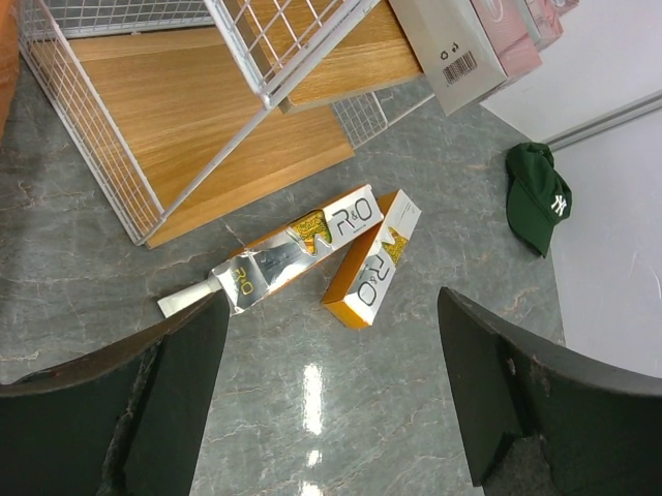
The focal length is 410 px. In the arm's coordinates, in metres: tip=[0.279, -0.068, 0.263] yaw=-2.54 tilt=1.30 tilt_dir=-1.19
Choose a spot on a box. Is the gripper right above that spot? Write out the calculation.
Box: at (357, 289)
Going straight down, the gripper lands at: (151, 352)
Gap right in the picture ≈ 0.193 m
Gap up in the picture ≈ 0.075 m
Picture right, in the arm's axes = (cos(yaw), sin(yaw)) = (cos(-2.54), sin(-2.54)) = (-0.824, -0.566)
Picture up, in the arm's axes = (-sin(yaw), cos(yaw)) = (0.566, -0.824)
Move = gap right × picture right + gap up × picture up = 0.193 × (-0.824, -0.566) + 0.075 × (0.566, -0.824) = (-0.117, -0.171) m
Goal = tip + move = (0.279, -0.068) + (-0.117, -0.171) = (0.162, -0.239) m
Distance to move = √((-0.117)² + (-0.171)²) = 0.207 m
Lined up (within 0.02 m)? 0.207 ≥ 0.02, so no
